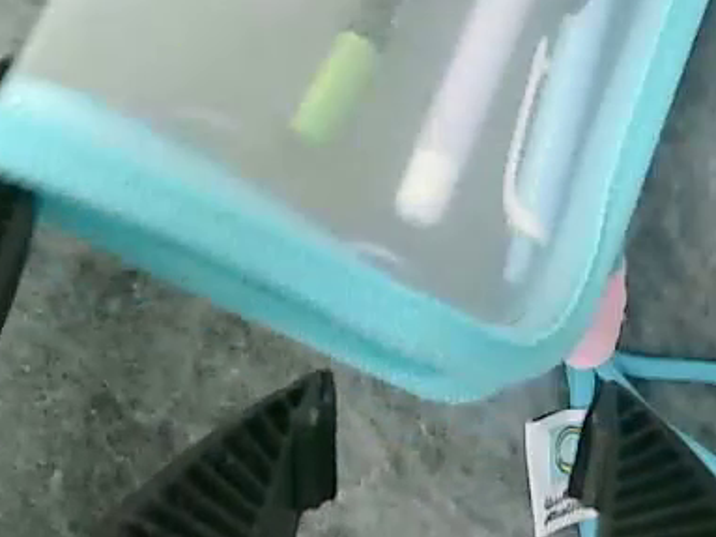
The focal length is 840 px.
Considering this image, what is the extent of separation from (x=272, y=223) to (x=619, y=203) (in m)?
0.081

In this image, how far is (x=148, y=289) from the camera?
0.238 m

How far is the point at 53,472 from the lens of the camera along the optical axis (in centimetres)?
24.0

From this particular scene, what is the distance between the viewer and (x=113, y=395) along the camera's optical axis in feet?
0.784

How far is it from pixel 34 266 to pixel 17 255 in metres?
0.095

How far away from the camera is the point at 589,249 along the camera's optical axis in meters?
0.183

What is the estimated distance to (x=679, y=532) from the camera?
0.094 m

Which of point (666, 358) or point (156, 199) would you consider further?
point (666, 358)

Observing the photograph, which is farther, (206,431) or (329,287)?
(206,431)

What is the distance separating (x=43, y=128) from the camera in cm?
14.6

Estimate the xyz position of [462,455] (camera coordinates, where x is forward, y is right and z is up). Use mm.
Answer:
(234, 29, -52)

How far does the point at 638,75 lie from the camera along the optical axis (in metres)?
0.193

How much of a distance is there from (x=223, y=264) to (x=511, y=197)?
7.4 centimetres

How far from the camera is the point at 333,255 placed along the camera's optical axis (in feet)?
0.510

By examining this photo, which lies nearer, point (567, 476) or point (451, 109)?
point (451, 109)

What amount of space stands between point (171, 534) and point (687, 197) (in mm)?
184

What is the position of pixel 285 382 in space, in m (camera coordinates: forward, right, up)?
(0.237, -0.020, -0.032)
